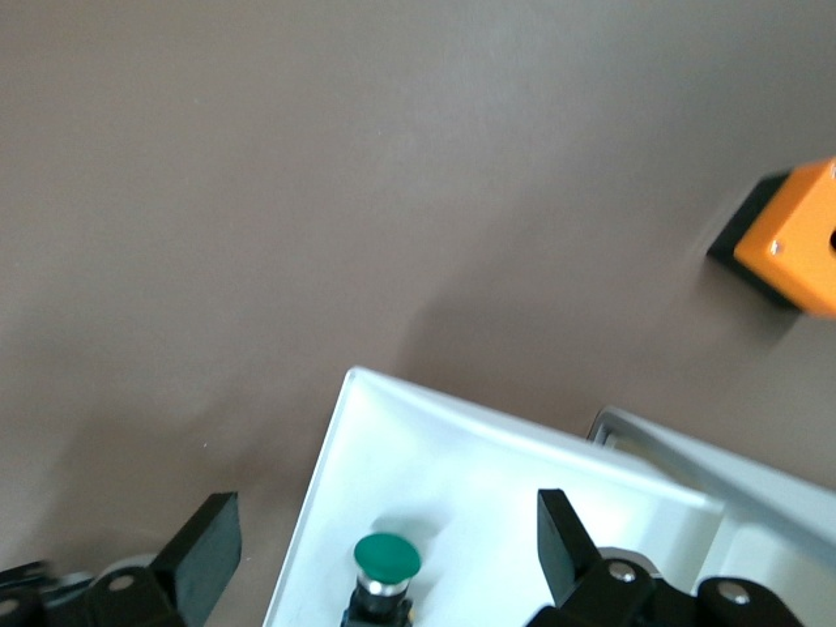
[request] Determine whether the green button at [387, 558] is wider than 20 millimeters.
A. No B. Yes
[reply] B
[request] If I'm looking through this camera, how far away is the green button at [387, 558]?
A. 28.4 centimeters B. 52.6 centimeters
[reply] A
